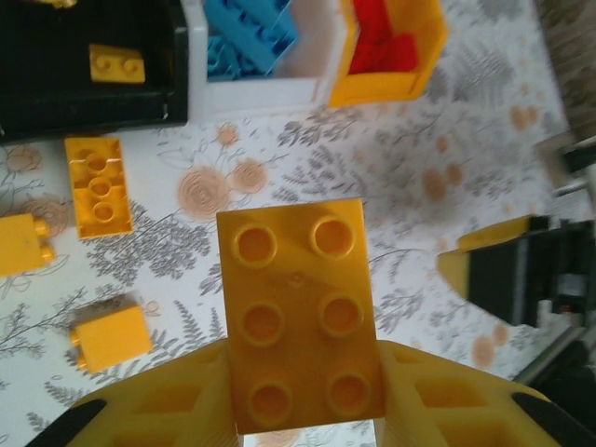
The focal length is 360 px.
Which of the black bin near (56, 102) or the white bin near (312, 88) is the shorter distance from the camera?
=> the black bin
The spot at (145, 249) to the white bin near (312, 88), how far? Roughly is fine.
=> about 180 mm
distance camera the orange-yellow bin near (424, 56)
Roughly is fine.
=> about 346 mm
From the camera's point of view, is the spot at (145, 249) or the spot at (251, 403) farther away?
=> the spot at (145, 249)
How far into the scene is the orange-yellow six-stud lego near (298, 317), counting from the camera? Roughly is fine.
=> about 75 mm
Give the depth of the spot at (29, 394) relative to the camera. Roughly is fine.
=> about 218 mm
